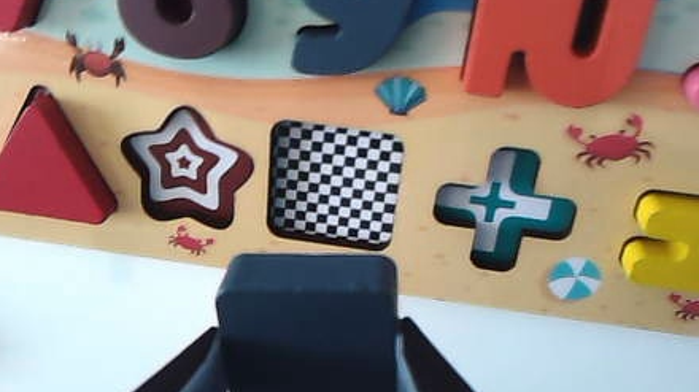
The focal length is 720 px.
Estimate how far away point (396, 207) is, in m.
0.192
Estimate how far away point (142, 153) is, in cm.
19.4
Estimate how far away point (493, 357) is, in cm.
21.1
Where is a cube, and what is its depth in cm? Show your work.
Pixel: (307, 337)
Edges: (220, 340), (396, 340)
Apparent size = 396 − 220 = 176 px
Actual size ≈ 2.9 cm
Depth = focal length × actual size / apparent size = 720 × 2.9 / 176 = 11.9 cm
